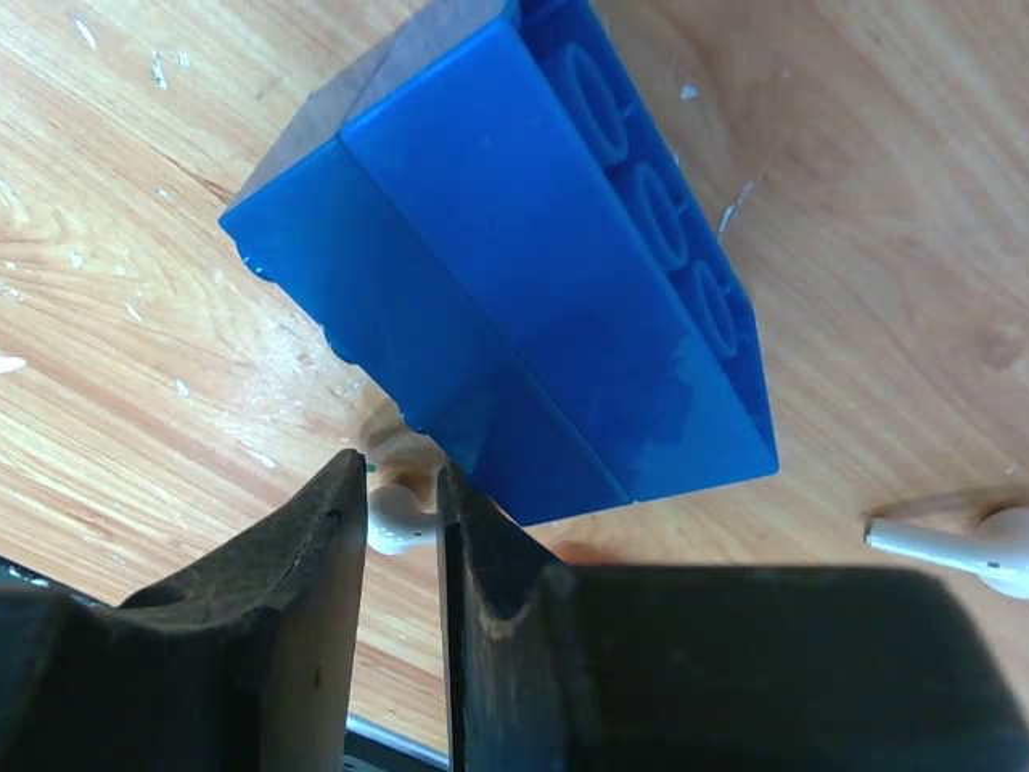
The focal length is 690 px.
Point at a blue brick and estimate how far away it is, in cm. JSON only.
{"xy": [465, 213], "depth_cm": 6.8}
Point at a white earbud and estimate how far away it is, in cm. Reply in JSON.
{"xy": [1023, 550], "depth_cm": 11.9}
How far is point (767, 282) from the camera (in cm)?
10.3
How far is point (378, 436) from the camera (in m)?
0.149
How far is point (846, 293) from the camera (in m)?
0.102
